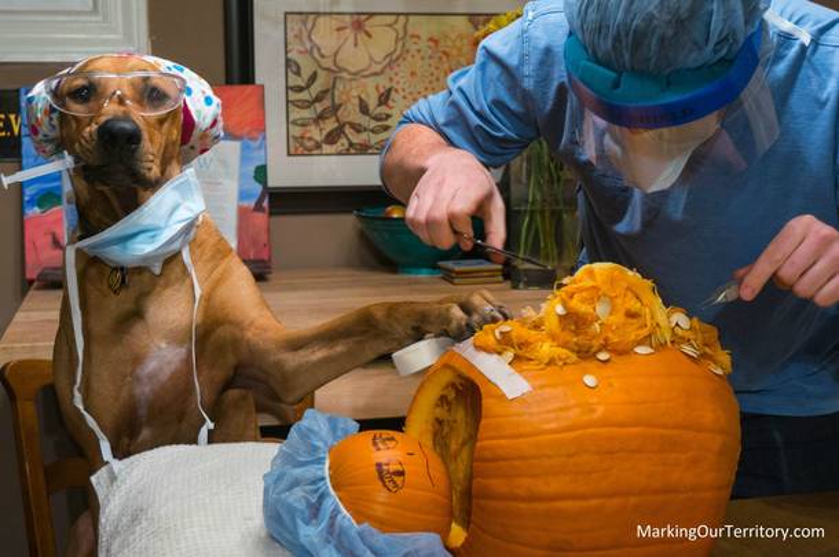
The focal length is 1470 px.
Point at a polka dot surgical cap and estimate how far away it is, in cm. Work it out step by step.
Pixel: (191, 107)
Endpoints: (26, 114), (220, 110)
Size in the image = sqrt((220 - 26)^2 + (114 - 110)^2) = 194 px
Physical size: about 28.4 cm
Distance = focal length * physical size / size in the image = 1470 * 28.4 / 194 = 215.2 cm
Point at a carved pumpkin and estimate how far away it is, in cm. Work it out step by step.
Pixel: (391, 483)
Endpoints: (330, 450), (450, 515)
Size in the image = sqrt((450 - 330)^2 + (515 - 450)^2) = 136 px
Physical size: about 14.5 cm
Distance = focal length * physical size / size in the image = 1470 * 14.5 / 136 = 156.7 cm
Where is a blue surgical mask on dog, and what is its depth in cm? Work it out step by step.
Pixel: (150, 253)
Endpoints: (103, 457), (189, 168)
Size in the image = sqrt((189 - 103)^2 + (457 - 168)^2) = 302 px
Physical size: about 42.8 cm
Distance = focal length * physical size / size in the image = 1470 * 42.8 / 302 = 208.3 cm
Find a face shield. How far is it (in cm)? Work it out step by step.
Pixel: (671, 118)
Endpoints: (570, 124), (773, 110)
Size in the image = sqrt((773 - 570)^2 + (124 - 110)^2) = 203 px
Physical size: about 22.8 cm
Distance = focal length * physical size / size in the image = 1470 * 22.8 / 203 = 165.1 cm
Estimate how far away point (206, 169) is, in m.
2.915
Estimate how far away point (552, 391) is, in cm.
160.9
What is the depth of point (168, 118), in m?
2.100
